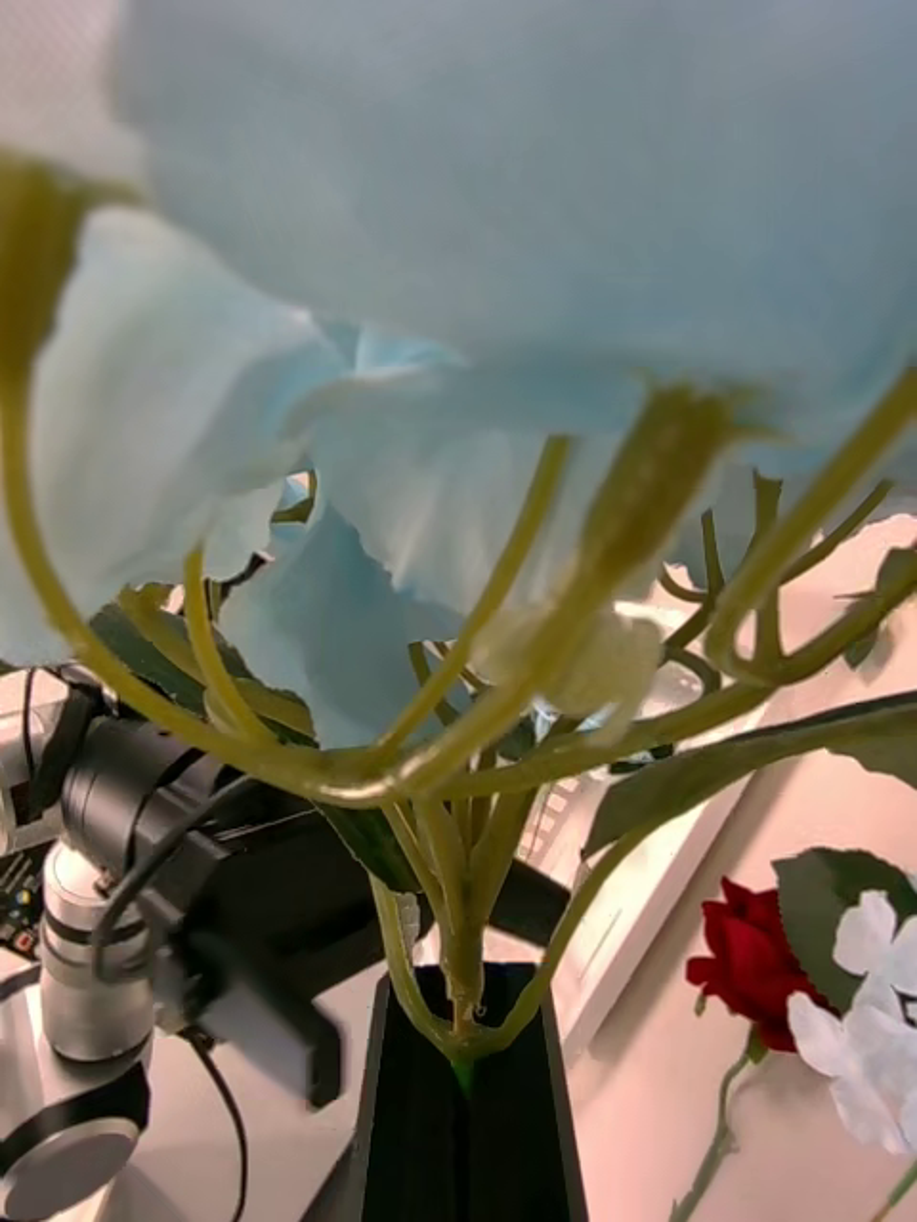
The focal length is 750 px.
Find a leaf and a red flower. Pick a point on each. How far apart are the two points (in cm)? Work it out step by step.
Leaf: at (812, 892), depth ≈ 35.5 cm
Red flower: at (753, 961), depth ≈ 41.4 cm
Gap across the image ≈ 6.0 cm
Depth gap = 41.4 − 35.5 = 5.9 cm
Total distance = √(gap across the image² + depth gap²) = √(6.0² + 5.9²) = 8.4 cm
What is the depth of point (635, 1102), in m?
0.509
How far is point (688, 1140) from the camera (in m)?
0.453
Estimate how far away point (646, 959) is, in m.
0.577
